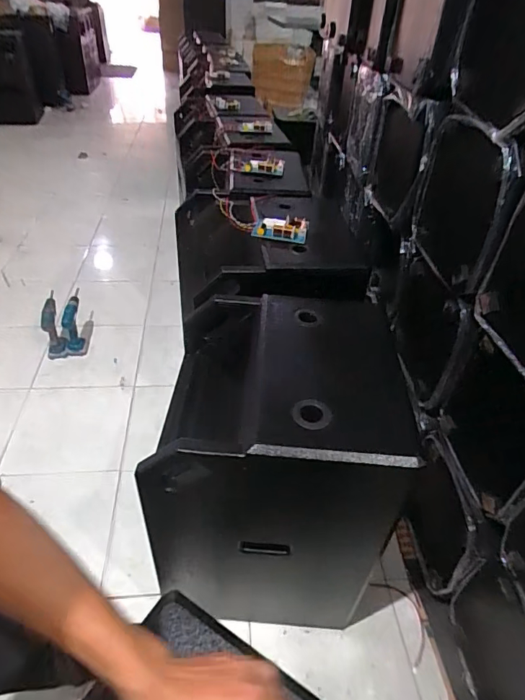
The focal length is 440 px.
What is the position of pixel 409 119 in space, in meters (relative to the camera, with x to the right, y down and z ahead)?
(0.398, -0.624, 1.206)

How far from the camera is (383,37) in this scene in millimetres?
1479

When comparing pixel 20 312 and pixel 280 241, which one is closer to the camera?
pixel 280 241

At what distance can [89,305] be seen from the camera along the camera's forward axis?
2.181m

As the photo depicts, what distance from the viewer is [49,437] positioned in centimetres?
153.1

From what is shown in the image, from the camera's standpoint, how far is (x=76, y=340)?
1828 mm

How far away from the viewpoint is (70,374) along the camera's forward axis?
1.779 meters

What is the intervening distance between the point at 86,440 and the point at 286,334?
0.897m

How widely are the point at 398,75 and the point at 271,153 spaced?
0.551m

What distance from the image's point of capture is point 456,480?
3.805ft

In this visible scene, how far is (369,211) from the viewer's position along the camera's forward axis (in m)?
1.623

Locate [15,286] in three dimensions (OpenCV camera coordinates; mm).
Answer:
(-1159, -299, 2088)

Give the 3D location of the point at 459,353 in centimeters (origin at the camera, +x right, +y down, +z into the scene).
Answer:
(49.2, 1.0, 111.4)

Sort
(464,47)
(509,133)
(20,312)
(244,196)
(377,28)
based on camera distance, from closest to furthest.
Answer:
(509,133) → (464,47) → (244,196) → (377,28) → (20,312)

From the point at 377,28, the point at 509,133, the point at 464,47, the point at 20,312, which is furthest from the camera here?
the point at 20,312

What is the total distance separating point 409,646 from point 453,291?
0.899 metres

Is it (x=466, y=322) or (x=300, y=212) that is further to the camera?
(x=300, y=212)

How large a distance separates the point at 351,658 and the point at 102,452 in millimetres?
959

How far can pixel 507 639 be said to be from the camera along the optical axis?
105.0 centimetres

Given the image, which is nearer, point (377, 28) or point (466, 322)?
point (466, 322)

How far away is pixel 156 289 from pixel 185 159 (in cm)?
64.4

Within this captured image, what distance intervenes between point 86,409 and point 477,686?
1.409m

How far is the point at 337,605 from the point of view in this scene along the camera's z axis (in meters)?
1.083
